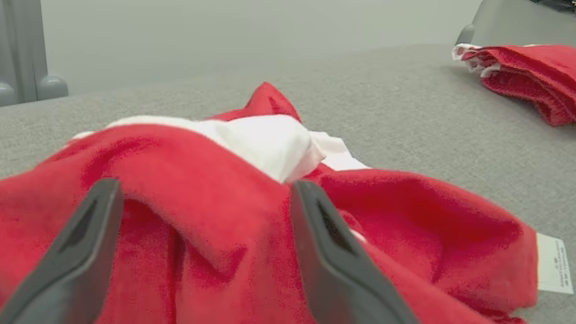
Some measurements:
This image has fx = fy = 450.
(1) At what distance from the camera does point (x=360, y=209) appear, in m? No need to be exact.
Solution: 0.22
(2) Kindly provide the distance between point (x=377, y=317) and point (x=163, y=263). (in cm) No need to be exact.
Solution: 6
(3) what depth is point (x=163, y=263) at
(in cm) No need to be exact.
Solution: 11
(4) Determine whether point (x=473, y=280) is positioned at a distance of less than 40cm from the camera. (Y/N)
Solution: Y
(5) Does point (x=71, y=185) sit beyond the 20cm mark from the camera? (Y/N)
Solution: N
